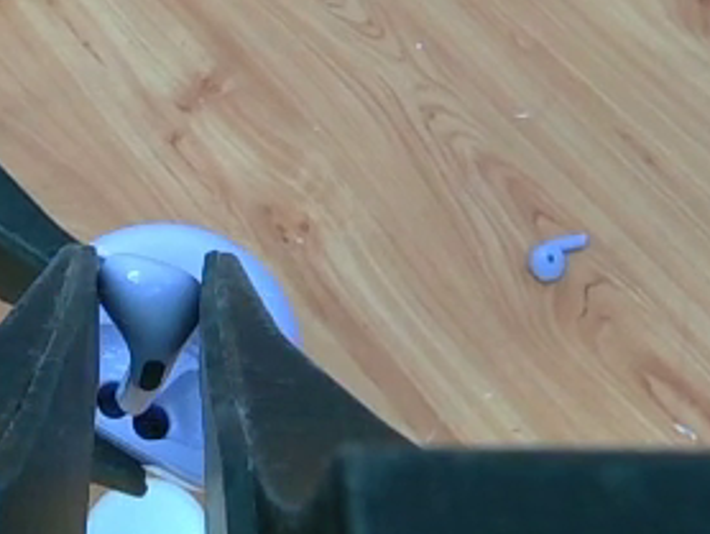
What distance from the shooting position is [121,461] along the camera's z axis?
191mm

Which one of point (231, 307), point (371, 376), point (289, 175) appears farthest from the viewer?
point (289, 175)

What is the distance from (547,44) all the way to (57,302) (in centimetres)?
45.7

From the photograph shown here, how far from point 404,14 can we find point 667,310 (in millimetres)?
199

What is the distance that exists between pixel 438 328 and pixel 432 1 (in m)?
0.193

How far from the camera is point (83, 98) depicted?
0.483 metres

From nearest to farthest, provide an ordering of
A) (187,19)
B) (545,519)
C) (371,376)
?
1. (545,519)
2. (371,376)
3. (187,19)

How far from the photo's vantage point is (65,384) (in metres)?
0.100

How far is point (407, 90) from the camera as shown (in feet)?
1.672

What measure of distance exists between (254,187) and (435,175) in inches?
3.45

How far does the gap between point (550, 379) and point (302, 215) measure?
0.422 feet

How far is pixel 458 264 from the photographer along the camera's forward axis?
1.532ft

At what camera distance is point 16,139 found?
46.6cm

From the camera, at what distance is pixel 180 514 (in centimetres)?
38.0

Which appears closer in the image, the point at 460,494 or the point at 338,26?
the point at 460,494

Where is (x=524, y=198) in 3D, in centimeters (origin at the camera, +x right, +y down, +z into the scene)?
(7.9, -3.4, 48.8)

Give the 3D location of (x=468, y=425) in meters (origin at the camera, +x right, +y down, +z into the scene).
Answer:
(0.045, 0.064, 0.432)

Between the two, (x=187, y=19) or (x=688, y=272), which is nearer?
(x=688, y=272)

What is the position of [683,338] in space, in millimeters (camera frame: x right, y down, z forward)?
(140, 29, 465)

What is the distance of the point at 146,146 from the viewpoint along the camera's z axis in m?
0.474

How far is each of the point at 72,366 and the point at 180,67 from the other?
0.412 meters

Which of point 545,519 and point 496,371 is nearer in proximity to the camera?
point 545,519

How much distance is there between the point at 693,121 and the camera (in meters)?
0.523
